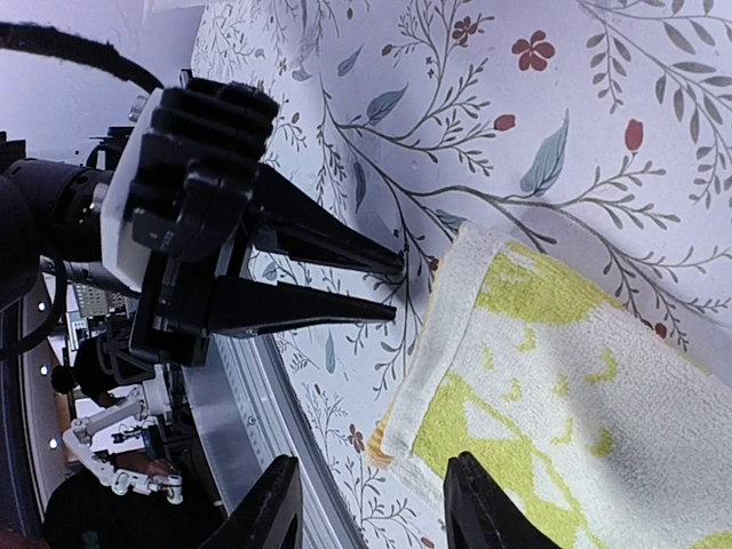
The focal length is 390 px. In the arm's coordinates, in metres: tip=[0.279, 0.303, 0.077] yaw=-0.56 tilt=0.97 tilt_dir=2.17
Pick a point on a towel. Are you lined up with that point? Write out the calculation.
Towel: pixel (601, 429)
Going straight down, the gripper lands at: (493, 410)
Offset right in the image: about 0.040 m
Offset up in the image: about 0.007 m, after correcting for the viewing angle (in raw pixels, the point is below the landing spot)
Image right, in the arm's axes = (cos(yaw), sin(yaw)) = (cos(-0.56), sin(-0.56)) = (0.847, -0.531)
Image up, in the arm's axes = (-sin(yaw), cos(yaw)) = (0.531, 0.847)
Move = offset right * image right + offset up * image up = 0.040 * (0.847, -0.531) + 0.007 * (0.531, 0.847) = (0.038, -0.015) m
New position = tip + move = (0.279, 0.303) + (0.038, -0.015) = (0.317, 0.288) m
Distance to move = sqrt(0.038^2 + (-0.015)^2) = 0.041 m
Lined up (within 0.02 m)? 0.041 >= 0.02, so no
